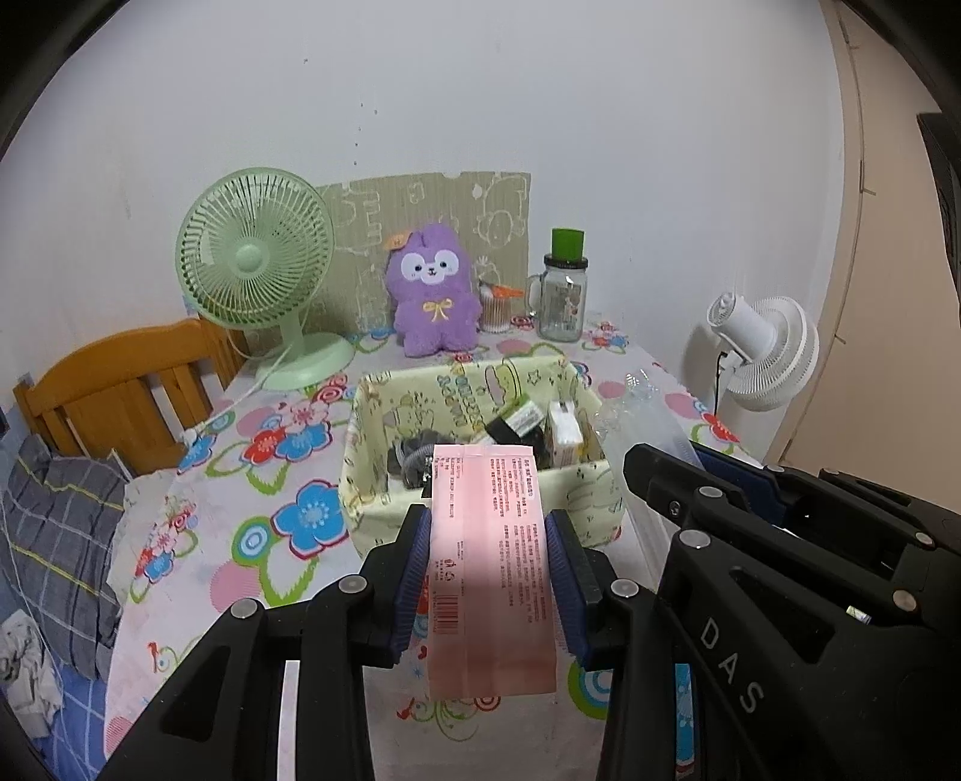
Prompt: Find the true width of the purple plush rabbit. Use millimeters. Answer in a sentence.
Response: My estimate is 122mm.

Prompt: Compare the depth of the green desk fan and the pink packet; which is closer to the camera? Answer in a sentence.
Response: The pink packet sits closer.

